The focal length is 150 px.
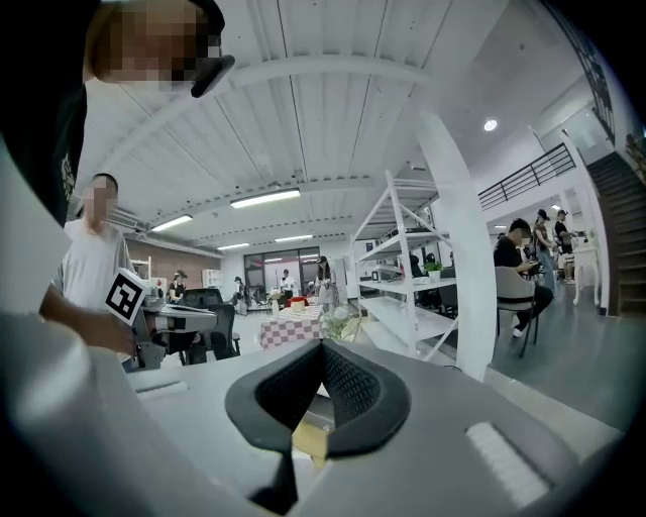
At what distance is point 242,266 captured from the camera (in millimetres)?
4932

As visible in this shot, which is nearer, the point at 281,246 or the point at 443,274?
the point at 443,274

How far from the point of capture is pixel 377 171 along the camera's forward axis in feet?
7.66

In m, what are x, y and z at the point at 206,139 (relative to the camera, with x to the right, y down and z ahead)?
(-1.371, -1.440, 1.237)

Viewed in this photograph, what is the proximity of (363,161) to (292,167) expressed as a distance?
3.644 ft

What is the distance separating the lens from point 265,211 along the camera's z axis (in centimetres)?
335.6

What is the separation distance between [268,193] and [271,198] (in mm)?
100

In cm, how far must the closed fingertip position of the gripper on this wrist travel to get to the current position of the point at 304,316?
163.9

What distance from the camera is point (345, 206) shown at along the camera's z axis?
3.62 m

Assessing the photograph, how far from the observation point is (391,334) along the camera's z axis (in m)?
2.12

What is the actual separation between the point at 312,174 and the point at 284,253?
3100 mm

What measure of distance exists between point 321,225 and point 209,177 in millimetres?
3017

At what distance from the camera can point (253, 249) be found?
16.236ft

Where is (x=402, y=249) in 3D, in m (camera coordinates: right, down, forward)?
(0.596, -0.091, 1.069)

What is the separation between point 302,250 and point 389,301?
3.25 meters

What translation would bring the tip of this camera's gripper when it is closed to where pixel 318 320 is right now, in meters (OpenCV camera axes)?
(-0.039, 0.541, 1.381)

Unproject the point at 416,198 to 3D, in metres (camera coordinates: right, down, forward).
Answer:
(0.937, -0.640, 1.326)

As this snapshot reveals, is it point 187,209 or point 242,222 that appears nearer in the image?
point 187,209

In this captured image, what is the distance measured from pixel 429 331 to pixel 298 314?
1.38 meters

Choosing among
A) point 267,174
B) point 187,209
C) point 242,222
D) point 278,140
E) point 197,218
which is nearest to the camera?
point 278,140

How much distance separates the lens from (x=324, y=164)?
2.09 m

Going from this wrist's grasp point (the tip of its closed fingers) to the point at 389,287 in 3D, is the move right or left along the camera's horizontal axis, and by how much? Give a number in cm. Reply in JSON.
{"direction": "right", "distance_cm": 64.9}

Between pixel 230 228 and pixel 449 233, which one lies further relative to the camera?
pixel 230 228

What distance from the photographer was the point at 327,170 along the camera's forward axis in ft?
7.37

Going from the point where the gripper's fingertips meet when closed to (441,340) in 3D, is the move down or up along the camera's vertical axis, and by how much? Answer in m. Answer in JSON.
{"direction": "down", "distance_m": 0.590}

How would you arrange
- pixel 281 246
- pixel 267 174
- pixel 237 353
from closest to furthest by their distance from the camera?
1. pixel 237 353
2. pixel 267 174
3. pixel 281 246

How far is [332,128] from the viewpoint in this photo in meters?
1.46
